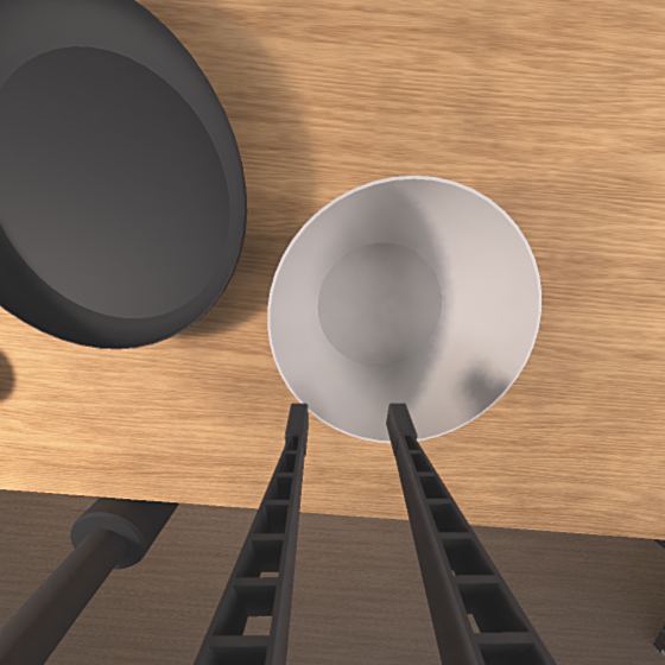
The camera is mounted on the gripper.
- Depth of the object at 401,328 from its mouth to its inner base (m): 0.08
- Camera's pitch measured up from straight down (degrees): 15
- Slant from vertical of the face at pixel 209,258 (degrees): 90
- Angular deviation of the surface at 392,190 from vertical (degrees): 7
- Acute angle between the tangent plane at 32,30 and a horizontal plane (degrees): 34
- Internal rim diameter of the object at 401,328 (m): 0.16
